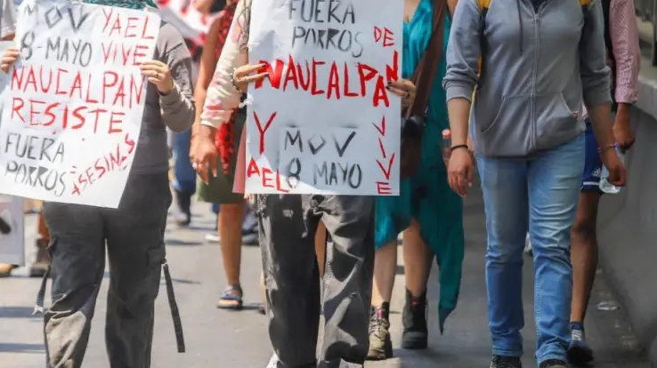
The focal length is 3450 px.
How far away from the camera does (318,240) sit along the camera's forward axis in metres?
15.5

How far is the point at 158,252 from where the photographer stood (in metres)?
13.3

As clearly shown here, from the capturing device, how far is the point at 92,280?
13035mm

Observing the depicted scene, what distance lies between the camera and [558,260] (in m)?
13.5

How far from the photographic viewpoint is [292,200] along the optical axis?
13242 mm

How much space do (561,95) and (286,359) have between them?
4.97 ft

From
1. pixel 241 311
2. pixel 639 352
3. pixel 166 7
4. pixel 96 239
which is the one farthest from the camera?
pixel 166 7

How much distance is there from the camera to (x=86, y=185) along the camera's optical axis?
12.9 metres

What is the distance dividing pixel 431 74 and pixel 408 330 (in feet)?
4.70

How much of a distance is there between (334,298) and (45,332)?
109cm

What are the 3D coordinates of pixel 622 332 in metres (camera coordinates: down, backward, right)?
(0.71, -16.41, 1.40)

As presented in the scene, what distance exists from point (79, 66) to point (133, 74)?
0.29m

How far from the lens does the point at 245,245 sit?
23.5 metres

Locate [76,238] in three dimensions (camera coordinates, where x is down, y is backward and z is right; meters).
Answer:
(0.21, -13.00, -0.95)

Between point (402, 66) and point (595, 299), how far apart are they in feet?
11.5

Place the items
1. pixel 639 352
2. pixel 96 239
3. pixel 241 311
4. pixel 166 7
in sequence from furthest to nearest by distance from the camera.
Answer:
pixel 166 7, pixel 241 311, pixel 639 352, pixel 96 239

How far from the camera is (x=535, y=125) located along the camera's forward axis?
13.5 meters

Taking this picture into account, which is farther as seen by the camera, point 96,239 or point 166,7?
point 166,7

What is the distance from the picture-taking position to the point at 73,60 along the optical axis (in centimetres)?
1330

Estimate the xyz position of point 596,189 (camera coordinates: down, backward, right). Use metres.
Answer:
(0.03, -15.22, 1.18)

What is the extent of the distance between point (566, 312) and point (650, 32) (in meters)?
11.3

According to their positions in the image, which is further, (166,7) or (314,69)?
(166,7)

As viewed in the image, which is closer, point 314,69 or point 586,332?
point 314,69
